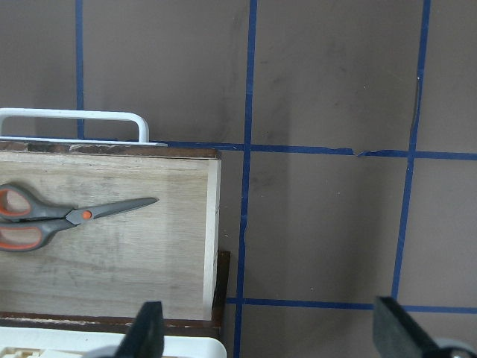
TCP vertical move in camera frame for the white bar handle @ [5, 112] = Up.
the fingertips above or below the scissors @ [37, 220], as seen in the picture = Below.
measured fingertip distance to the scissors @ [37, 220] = 32.8 cm.
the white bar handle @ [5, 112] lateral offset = Left 25.6 cm.
